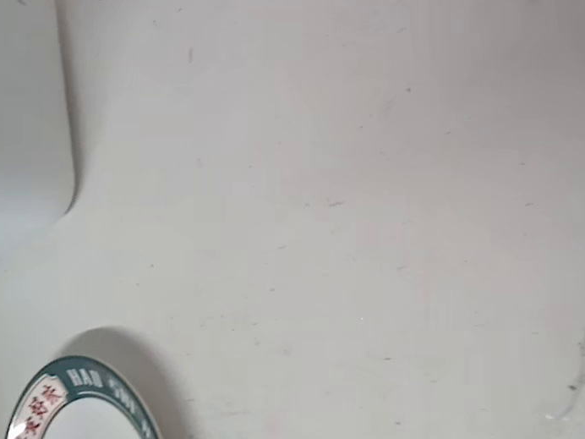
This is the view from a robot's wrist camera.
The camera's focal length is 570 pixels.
point (305, 46)-point (464, 293) closer to camera ... point (464, 293)
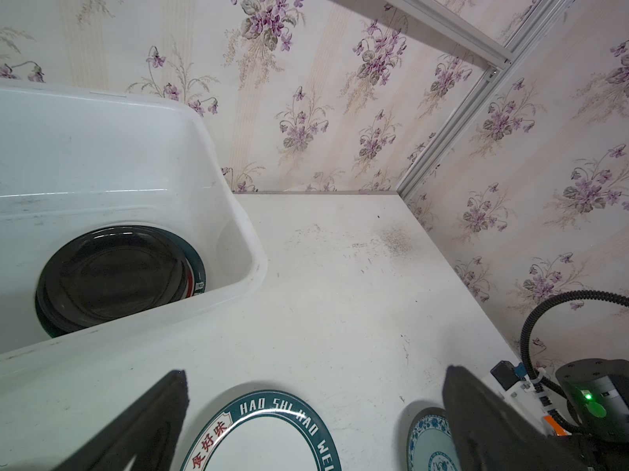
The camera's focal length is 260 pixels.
point (184, 344)-point (459, 329) closer to camera ... point (184, 344)
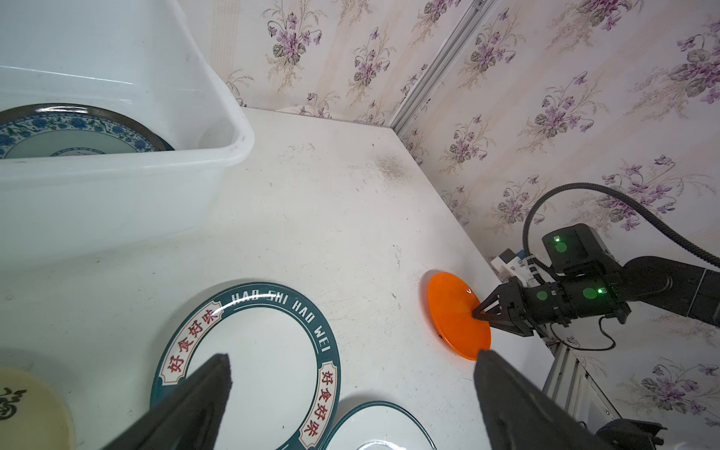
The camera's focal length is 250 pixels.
point (66, 371)-point (558, 332) closer to camera ... point (66, 371)
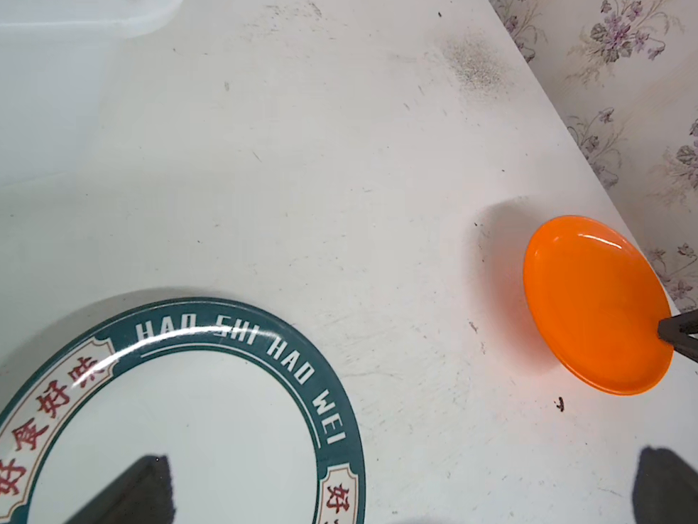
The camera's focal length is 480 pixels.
point (160, 408)-point (395, 365) closer to camera ... point (160, 408)
